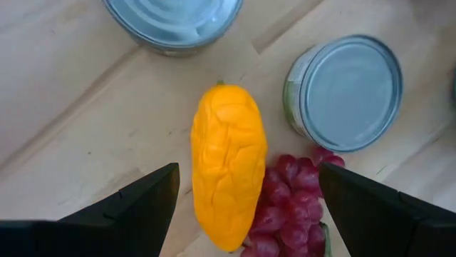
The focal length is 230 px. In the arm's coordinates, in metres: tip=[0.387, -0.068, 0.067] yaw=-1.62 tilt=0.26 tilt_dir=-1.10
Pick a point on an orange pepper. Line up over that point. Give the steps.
Orange pepper: pixel (228, 171)
Spot straight below the gripper: (235, 151)
Gap right in the image ≈ -0.004 m
Gap up in the image ≈ -0.012 m
Image right, in the arm's axes = (cos(yaw), sin(yaw)) = (cos(-1.62), sin(-1.62)) = (-0.049, -0.999)
Image up, in the arm's axes = (-sin(yaw), cos(yaw)) = (0.999, -0.049)
Move = gap right * image right + gap up * image up = -0.004 * (-0.049, -0.999) + (-0.012) * (0.999, -0.049) = (-0.012, 0.005) m
Target = tip + move = (0.387, -0.068) + (-0.012, 0.005) = (0.375, -0.063) m
Distance to move = sqrt((-0.012)^2 + 0.005^2) = 0.013 m
Already lined up (within 0.02 m)? 0.013 < 0.02, so yes
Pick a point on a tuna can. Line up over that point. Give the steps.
Tuna can: pixel (346, 93)
Spot straight below the gripper: (235, 151)
Gap right in the image ≈ 0.088 m
Gap up in the image ≈ 0.033 m
Image right, in the arm's axes = (cos(yaw), sin(yaw)) = (cos(-1.62), sin(-1.62)) = (-0.049, -0.999)
Image up, in the arm's axes = (-sin(yaw), cos(yaw)) = (0.999, -0.049)
Move = gap right * image right + gap up * image up = 0.088 * (-0.049, -0.999) + 0.033 * (0.999, -0.049) = (0.029, -0.090) m
Target = tip + move = (0.387, -0.068) + (0.029, -0.090) = (0.416, -0.158) m
Distance to move = sqrt(0.029^2 + (-0.090)^2) = 0.095 m
Already lined up (within 0.02 m)? 0.095 >= 0.02, so no
